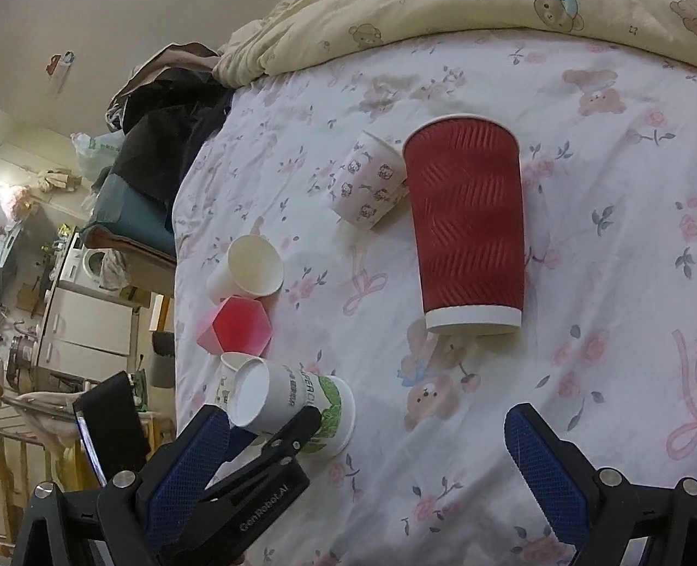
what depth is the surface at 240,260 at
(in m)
0.344

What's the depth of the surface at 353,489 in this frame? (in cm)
21.9

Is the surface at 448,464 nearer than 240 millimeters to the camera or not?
Yes.

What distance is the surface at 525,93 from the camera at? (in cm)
23.1

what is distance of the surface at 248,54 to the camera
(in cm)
66.5

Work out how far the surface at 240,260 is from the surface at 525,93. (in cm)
32.3

